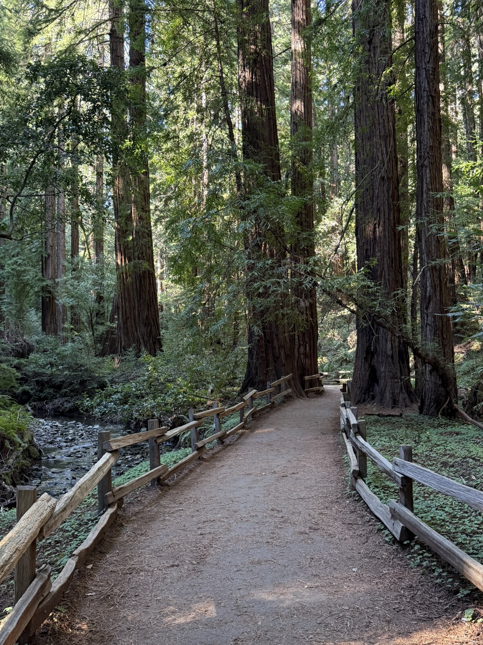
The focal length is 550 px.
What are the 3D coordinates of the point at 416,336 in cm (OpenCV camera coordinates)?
(335, 27, 1037)

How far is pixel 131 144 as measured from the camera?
13069 mm

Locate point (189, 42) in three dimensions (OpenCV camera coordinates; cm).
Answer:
(-127, -700, 1411)

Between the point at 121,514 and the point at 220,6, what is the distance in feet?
39.7

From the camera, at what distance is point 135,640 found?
3.97 meters

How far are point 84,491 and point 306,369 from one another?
45.5ft

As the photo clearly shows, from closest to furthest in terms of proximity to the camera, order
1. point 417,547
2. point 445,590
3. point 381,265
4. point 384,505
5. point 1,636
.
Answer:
point 1,636 → point 445,590 → point 417,547 → point 384,505 → point 381,265

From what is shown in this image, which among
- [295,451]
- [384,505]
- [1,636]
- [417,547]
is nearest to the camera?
[1,636]

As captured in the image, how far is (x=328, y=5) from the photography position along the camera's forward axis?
1124 cm

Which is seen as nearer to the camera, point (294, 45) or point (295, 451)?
point (295, 451)

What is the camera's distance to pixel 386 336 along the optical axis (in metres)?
12.8

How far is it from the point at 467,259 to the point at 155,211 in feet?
37.9

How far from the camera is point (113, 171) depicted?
52.0 ft

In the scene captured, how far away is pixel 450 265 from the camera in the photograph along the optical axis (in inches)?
737

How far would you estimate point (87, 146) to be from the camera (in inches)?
433

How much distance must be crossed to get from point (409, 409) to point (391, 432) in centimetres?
220

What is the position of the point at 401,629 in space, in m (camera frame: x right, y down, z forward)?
(1.15, 2.20, 3.84)

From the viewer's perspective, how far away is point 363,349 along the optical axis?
13.4 meters

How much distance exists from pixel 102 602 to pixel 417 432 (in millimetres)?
7066

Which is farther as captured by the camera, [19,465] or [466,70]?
[19,465]

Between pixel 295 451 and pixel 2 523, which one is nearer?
pixel 2 523

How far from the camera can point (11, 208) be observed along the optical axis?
10.2m

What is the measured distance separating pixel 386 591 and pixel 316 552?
1127 millimetres
